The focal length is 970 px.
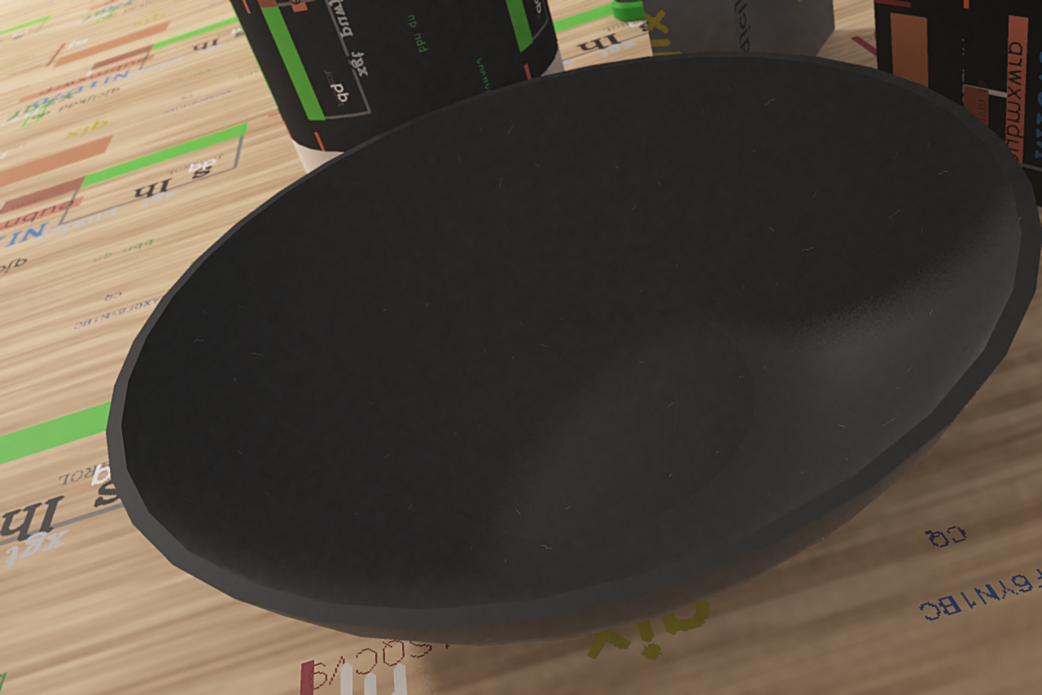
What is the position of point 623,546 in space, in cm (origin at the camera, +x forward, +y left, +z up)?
(18.1, -1.9, -3.7)

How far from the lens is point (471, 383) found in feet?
0.768

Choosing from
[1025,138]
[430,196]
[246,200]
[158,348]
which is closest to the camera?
[158,348]

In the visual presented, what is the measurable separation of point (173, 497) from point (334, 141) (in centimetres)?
13.1

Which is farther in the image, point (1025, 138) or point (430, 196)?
point (430, 196)

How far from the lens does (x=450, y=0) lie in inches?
9.86

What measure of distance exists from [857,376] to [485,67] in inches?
5.24

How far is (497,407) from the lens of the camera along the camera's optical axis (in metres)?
0.224

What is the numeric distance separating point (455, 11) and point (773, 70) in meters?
0.083

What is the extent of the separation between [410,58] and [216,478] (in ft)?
0.406

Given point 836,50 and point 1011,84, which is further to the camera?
point 836,50

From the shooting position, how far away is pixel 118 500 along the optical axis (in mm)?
242

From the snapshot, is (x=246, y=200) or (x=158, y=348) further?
(x=246, y=200)

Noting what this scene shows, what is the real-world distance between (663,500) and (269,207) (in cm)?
12.3

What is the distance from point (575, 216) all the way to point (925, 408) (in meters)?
0.124

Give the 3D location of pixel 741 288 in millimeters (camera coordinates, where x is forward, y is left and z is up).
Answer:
(231, -52, 14)

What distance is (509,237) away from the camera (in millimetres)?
260

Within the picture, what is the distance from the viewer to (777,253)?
0.746 feet

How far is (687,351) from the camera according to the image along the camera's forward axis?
0.222 meters

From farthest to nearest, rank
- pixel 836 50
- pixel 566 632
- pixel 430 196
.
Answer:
pixel 836 50, pixel 430 196, pixel 566 632

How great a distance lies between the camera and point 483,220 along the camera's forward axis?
10.27 inches

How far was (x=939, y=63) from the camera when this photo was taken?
0.236 metres

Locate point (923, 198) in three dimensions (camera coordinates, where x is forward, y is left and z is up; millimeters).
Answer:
(194, -80, 30)
